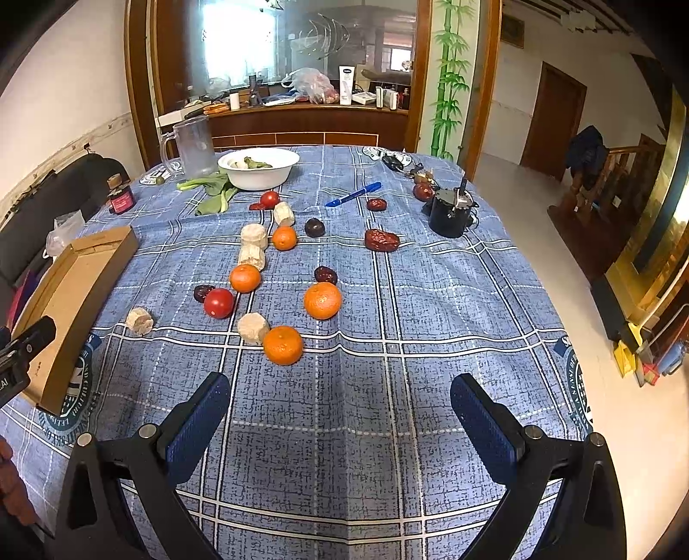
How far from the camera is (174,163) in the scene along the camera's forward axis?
575 millimetres

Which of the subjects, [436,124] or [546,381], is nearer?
[546,381]

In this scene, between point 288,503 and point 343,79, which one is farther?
point 343,79

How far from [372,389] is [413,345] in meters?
0.060

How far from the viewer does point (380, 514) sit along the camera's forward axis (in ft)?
0.448

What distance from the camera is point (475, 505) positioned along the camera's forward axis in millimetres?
133

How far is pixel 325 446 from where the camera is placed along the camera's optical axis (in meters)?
0.173

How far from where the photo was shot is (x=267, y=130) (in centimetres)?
87.5

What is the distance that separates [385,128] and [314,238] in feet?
2.503

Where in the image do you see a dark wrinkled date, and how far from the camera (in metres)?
(202, 293), 0.257 metres

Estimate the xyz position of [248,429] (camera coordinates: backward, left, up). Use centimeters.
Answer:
(-17.9, 7.2, -10.3)

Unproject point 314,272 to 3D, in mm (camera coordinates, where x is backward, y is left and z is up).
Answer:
(-288, 29, 26)

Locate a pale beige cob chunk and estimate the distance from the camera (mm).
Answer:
[253, 328], 227 mm

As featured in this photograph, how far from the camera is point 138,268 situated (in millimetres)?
302

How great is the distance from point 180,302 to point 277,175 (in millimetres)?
277

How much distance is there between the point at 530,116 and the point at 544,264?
3169 millimetres

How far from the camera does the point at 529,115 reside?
8.573ft

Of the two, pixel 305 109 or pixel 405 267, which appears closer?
pixel 405 267

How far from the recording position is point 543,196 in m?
2.504
